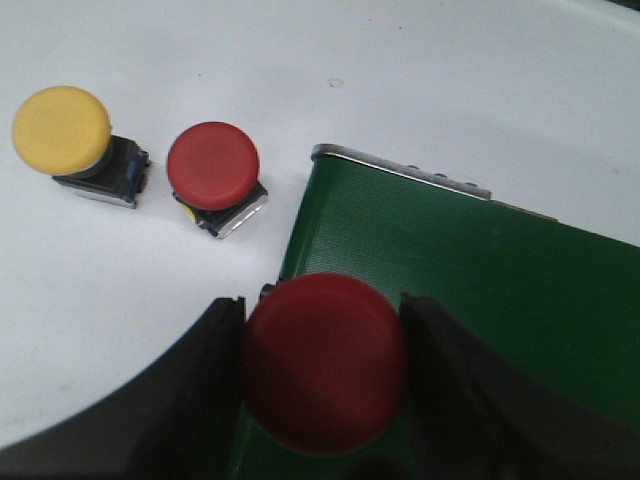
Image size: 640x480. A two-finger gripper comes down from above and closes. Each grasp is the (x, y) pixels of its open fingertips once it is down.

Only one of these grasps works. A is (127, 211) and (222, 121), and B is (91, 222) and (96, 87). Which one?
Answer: B

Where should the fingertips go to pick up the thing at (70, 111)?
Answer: [[35, 199], [135, 108]]

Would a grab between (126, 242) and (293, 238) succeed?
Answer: No

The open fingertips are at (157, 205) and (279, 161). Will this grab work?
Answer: Yes

